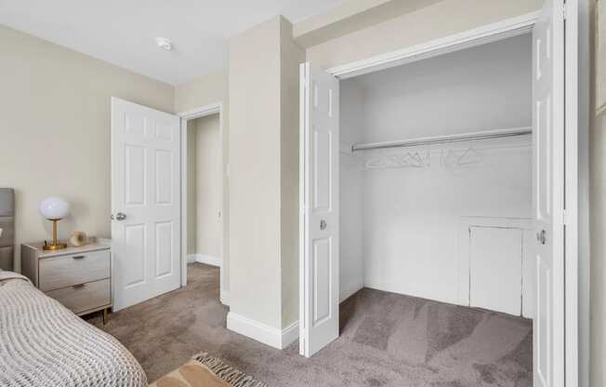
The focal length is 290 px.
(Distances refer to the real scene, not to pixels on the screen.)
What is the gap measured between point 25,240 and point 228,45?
2.39 metres

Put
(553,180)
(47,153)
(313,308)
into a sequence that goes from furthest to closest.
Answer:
1. (47,153)
2. (313,308)
3. (553,180)

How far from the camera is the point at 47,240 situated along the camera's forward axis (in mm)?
2529

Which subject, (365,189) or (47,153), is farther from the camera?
(365,189)

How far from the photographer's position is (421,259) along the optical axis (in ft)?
10.3

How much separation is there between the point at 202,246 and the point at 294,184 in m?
3.04

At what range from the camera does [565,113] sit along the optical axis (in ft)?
3.75

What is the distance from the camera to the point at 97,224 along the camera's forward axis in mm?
2850

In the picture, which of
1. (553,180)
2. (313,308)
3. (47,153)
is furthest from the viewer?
(47,153)

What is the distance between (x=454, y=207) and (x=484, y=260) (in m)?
0.58

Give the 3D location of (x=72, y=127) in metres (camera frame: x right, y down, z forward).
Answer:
(-2.14, -0.61, 2.66)

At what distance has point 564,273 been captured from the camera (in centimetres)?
115

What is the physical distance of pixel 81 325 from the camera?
114cm

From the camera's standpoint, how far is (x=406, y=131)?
127 inches

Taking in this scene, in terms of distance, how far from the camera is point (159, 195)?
3.16m

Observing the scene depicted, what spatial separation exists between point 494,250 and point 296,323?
2.00 metres

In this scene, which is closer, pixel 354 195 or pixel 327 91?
pixel 327 91

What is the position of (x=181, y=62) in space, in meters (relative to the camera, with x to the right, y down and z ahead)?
(-1.22, -1.32, 2.89)

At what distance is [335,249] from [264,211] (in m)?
0.63

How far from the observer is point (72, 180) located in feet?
8.73

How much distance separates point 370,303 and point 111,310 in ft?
8.22

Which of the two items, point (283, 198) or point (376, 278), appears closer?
point (283, 198)

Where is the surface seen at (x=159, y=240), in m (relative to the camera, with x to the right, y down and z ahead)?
(-1.59, 0.52, 3.17)
